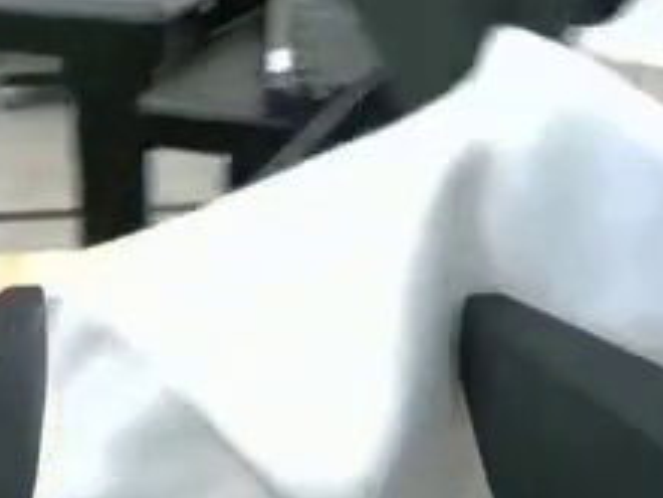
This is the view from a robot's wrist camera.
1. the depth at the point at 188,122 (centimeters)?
~84.6 centimeters
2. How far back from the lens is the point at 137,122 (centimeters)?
~87.1 centimeters
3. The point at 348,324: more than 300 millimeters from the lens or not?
No
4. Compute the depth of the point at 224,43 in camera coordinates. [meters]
~0.999 meters
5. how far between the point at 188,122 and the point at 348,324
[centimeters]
~76.0 centimeters
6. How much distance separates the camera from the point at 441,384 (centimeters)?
~10.8 centimeters
